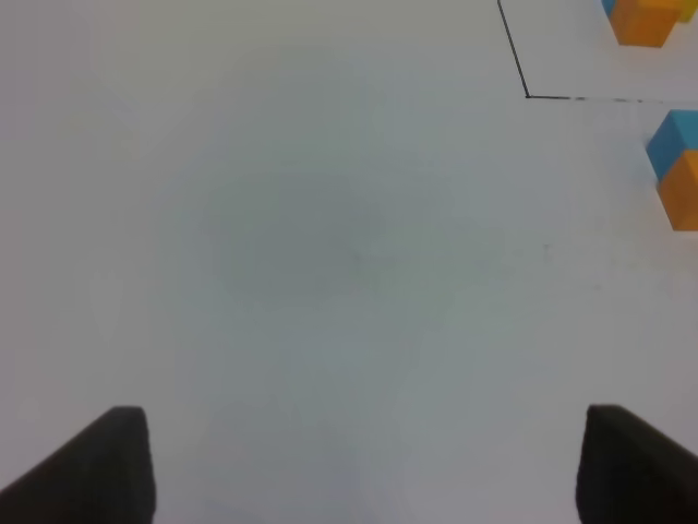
For alignment with the blue block at (674, 140), what lateral step should the arm take? Use cm. Reply in plain English.
Measured left/right from the fingertips, the blue block at (674, 140) sits 22.6 cm to the right.
how much further does the gripper need to advance to be level with the blue block at (674, 140)
Use cm. Reply in plain English.
Along the gripper's pointing direction, the blue block at (674, 140) lies ahead of the fingertips by 36.9 cm.
